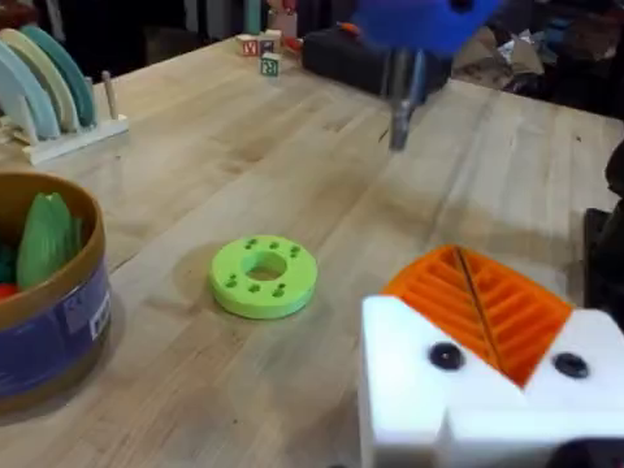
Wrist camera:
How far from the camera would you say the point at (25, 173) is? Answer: 335 mm
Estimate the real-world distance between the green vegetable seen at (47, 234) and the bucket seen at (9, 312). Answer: 64 mm
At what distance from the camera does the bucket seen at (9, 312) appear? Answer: 243 mm
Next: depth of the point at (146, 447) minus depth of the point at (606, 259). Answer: -152 mm
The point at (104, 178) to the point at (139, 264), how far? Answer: 154 mm
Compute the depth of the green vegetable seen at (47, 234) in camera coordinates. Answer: 294 mm
